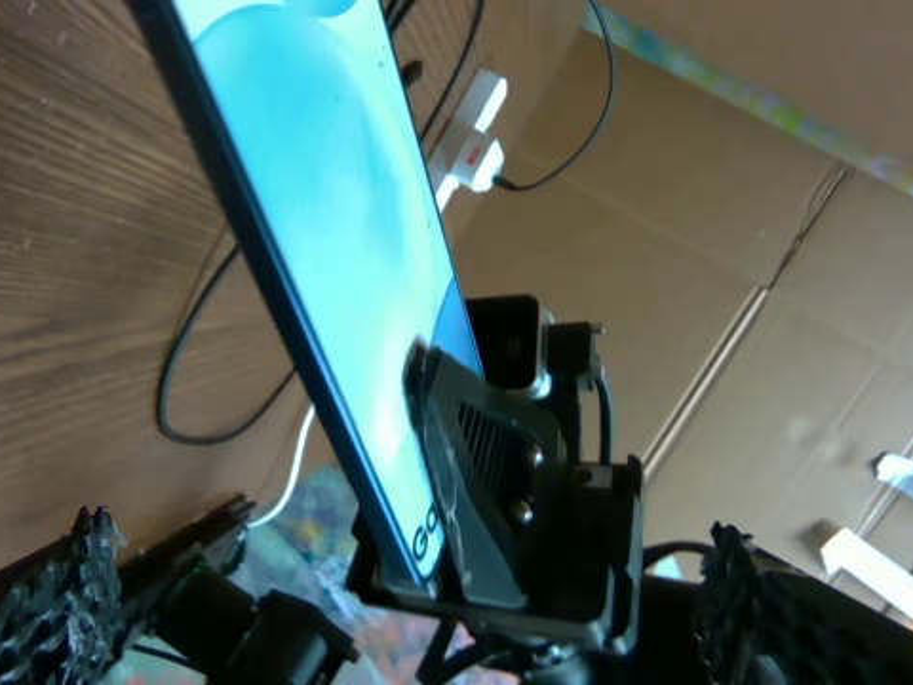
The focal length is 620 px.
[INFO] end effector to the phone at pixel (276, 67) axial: 5cm.
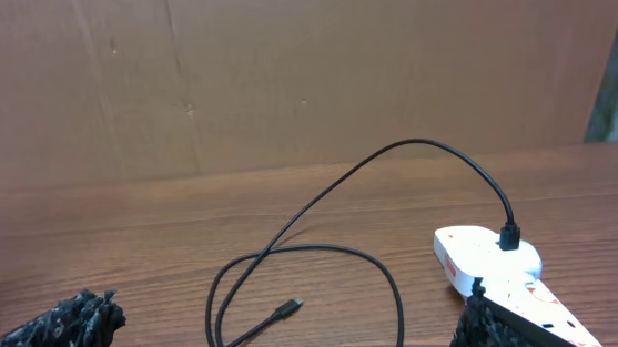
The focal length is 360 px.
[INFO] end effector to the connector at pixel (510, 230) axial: 18cm.
